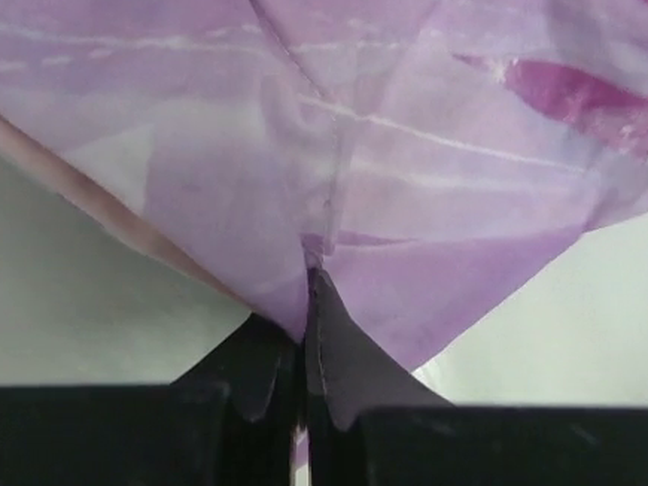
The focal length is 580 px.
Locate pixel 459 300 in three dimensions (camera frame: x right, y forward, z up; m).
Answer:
(0.041, 0.179, -0.017)

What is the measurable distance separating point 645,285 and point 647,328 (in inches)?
1.18

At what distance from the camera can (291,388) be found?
86mm

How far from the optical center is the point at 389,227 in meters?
0.15

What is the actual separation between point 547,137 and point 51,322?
5.49 inches

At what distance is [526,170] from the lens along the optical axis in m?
0.17

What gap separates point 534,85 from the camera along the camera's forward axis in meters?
0.16

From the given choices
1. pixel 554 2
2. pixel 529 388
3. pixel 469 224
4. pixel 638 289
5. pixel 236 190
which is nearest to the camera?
pixel 236 190

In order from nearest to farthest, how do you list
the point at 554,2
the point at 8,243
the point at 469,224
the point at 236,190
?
the point at 8,243
the point at 236,190
the point at 554,2
the point at 469,224

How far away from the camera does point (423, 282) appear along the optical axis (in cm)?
16.8

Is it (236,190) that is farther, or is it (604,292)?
(604,292)

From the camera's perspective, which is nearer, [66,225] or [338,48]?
[66,225]

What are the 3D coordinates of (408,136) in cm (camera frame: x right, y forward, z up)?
(2.1, 14.4, 2.6)

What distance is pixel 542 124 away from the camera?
167mm

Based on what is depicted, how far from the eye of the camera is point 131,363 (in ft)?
0.39

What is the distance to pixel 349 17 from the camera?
0.12 metres

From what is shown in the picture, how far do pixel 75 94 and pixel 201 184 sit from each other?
0.097 feet

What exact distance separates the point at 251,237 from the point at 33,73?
5.3cm

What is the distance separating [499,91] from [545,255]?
6.7 cm

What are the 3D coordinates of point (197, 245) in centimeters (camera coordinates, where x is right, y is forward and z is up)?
(-2.6, 11.7, 0.0)

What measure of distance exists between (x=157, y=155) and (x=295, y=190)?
3.5 centimetres

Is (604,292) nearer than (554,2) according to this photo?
No

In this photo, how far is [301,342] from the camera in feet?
0.33
